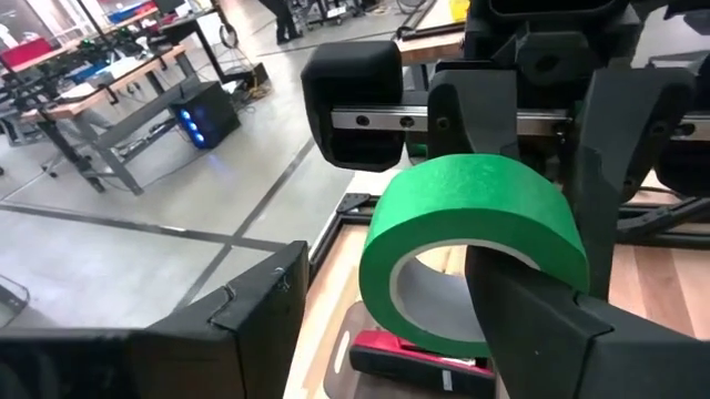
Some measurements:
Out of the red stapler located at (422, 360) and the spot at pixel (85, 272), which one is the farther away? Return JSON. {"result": "spot at pixel (85, 272)"}
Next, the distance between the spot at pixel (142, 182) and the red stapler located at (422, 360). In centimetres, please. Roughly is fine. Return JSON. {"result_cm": 364}
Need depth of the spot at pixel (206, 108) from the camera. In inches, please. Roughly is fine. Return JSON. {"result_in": 135}
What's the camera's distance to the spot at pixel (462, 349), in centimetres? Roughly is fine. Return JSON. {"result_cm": 11}
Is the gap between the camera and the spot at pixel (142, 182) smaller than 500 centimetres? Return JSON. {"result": true}
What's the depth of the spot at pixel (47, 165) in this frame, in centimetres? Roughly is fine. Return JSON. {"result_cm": 409}
